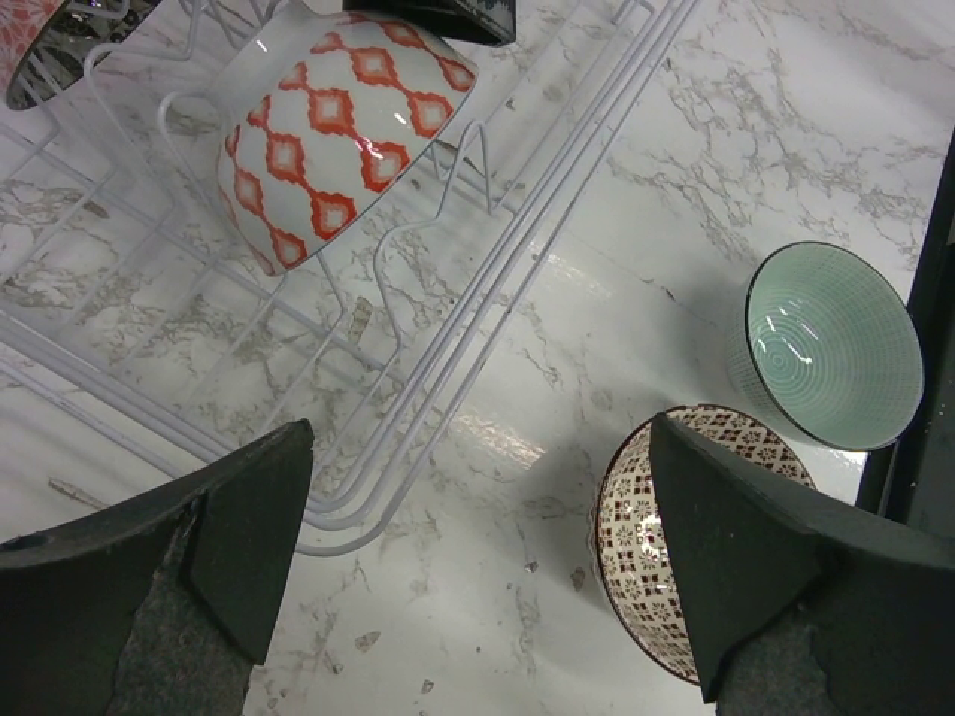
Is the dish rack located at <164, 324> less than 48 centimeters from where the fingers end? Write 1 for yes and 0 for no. 1
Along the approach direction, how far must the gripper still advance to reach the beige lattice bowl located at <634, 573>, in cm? 2.0 centimeters.
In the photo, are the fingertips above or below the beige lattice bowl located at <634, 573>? Above.
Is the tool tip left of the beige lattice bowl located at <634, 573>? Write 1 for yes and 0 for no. 1
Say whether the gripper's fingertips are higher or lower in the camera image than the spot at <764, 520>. Higher.
